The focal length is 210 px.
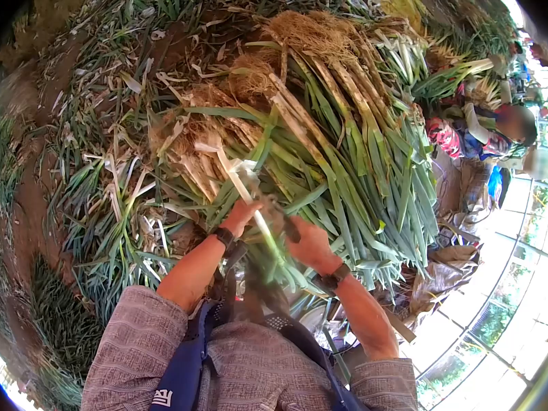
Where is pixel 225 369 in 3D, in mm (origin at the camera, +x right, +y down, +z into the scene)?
(-59, 203, 198)

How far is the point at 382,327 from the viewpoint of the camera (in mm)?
311

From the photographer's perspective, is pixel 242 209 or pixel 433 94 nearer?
pixel 242 209

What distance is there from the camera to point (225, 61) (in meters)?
1.010

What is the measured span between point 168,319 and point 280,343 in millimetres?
173

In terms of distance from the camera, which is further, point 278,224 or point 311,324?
point 311,324

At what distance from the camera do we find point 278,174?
634 millimetres

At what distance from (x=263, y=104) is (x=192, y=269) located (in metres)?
0.526

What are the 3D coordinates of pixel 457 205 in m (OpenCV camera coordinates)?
(1.942, -0.010, 1.590)

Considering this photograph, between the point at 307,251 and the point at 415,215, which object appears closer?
the point at 307,251

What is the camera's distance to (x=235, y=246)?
49.0 cm

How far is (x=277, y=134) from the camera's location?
613 mm

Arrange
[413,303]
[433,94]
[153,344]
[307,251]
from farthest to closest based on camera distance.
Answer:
[413,303] → [433,94] → [307,251] → [153,344]

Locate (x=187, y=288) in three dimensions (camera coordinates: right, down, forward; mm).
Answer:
(-152, 145, 329)

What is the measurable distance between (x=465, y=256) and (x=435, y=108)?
1.209m

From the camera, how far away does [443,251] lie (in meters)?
1.347

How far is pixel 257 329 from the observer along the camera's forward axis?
0.326 metres

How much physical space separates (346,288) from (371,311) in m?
0.073

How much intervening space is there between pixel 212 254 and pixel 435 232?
2.247ft

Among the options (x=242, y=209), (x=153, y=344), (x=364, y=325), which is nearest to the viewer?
(x=153, y=344)

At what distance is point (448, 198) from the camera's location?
1530 millimetres

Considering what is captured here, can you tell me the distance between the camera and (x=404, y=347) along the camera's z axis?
1286 millimetres

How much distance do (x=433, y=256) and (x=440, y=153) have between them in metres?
0.923
